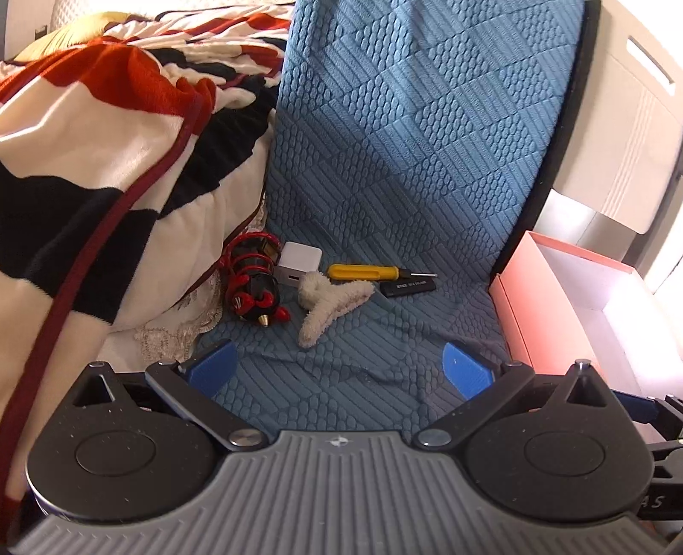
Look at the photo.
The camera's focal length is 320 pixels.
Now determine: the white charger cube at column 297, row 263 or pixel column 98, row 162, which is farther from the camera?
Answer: The white charger cube at column 297, row 263
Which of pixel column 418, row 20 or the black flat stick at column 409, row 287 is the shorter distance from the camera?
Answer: Pixel column 418, row 20
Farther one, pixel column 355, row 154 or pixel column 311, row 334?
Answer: Pixel column 355, row 154
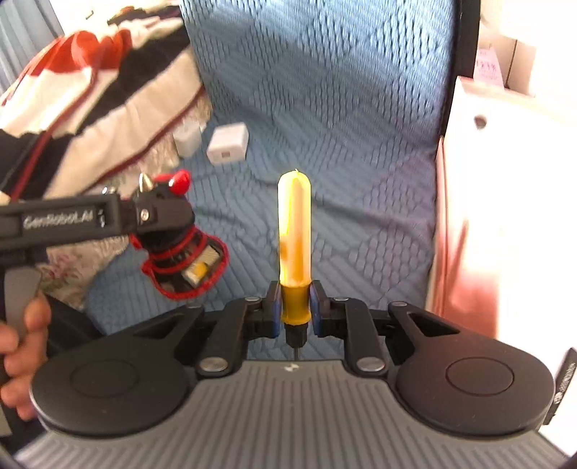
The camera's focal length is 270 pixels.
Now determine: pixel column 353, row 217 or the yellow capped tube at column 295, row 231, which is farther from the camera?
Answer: Pixel column 353, row 217
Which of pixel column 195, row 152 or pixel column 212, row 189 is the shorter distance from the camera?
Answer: Pixel column 212, row 189
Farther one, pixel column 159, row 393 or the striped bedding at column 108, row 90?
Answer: The striped bedding at column 108, row 90
